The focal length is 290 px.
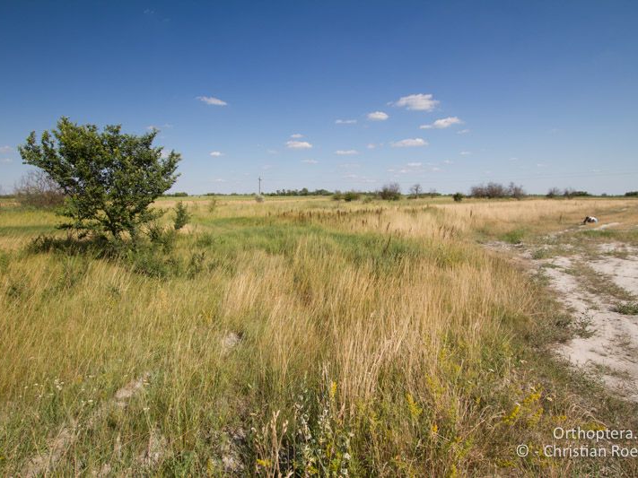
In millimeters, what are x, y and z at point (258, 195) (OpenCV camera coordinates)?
(-12786, -8999, 60101)

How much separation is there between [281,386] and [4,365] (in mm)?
2378

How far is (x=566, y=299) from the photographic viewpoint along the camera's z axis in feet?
17.6

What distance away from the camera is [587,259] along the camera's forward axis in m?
8.35

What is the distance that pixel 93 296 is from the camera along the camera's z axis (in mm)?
3847

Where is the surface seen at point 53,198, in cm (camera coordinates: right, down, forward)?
(-1955, -294, 2033)

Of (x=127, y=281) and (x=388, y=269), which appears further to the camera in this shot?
(x=388, y=269)

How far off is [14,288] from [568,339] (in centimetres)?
750

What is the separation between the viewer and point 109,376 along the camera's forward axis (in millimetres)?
2327

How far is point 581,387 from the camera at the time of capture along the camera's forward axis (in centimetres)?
286

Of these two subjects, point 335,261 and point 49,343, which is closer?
point 49,343

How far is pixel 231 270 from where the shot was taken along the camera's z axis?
19.1 feet

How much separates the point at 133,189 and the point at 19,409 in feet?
16.4

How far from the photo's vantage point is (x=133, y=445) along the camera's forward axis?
1.81 m

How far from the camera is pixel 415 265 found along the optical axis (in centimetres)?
601

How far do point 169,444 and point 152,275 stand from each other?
4.00 metres

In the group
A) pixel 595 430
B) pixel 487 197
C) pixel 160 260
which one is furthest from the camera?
pixel 487 197

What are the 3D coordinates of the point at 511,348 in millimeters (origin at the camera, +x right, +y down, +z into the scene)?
(2209, 1269, 3408)

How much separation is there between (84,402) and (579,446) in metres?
3.48

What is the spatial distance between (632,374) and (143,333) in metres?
5.27

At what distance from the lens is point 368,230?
1239 cm

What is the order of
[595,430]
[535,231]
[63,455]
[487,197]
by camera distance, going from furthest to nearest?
[487,197] → [535,231] → [595,430] → [63,455]
